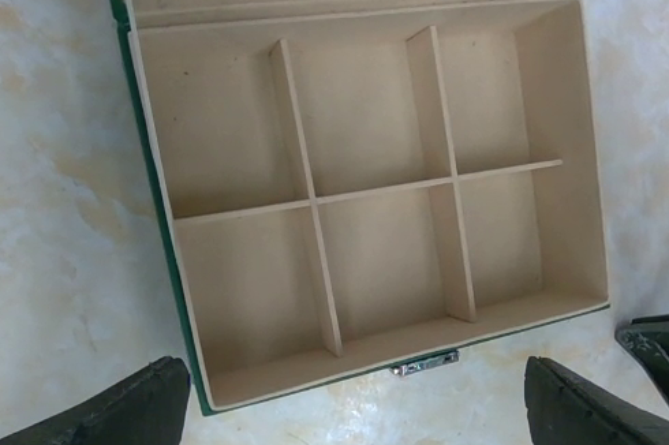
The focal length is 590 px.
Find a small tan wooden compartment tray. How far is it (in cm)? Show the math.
Pixel: (370, 122)
Opposite edges: (162, 191), (590, 117)
Span in the image = √((590 − 162)² + (191 − 117)²) = 434 px
True span ≈ 22.9 cm
Distance = focal length × true span ÷ span in the image = 590 × 22.9 ÷ 434 = 31.1 cm
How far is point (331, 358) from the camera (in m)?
0.307
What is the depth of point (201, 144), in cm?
30.3
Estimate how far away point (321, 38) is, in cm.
29.3
